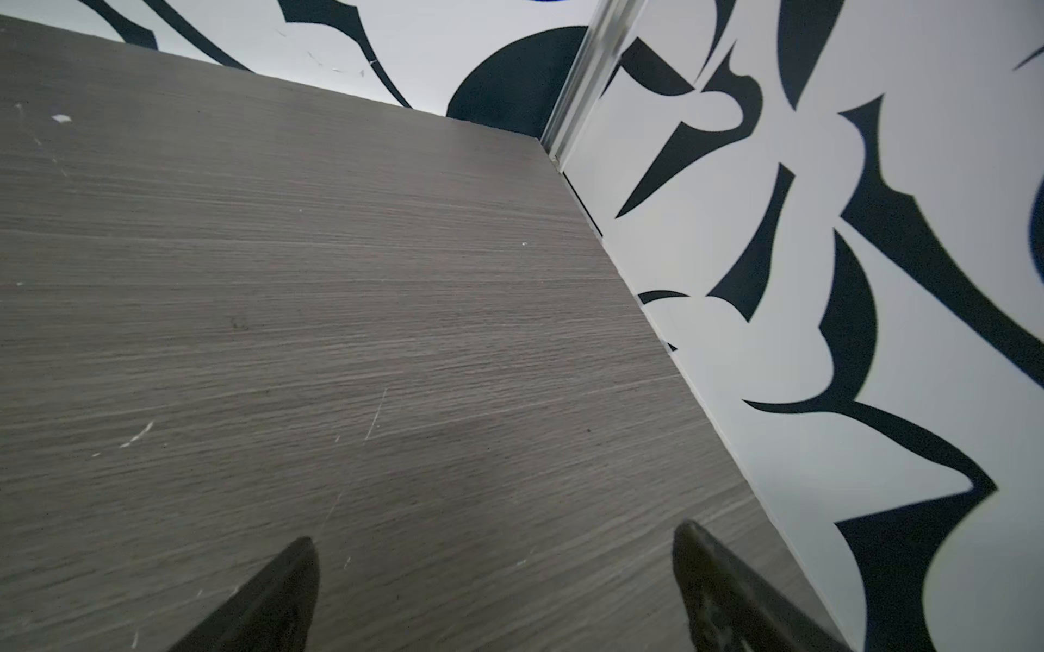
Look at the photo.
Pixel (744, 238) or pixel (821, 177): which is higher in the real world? pixel (821, 177)
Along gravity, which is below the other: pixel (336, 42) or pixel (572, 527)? pixel (572, 527)
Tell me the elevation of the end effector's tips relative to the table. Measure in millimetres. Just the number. 81
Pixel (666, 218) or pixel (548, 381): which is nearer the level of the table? pixel (548, 381)
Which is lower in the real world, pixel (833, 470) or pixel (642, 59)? pixel (833, 470)
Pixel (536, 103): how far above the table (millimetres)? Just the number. 29
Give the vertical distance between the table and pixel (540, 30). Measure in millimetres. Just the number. 96
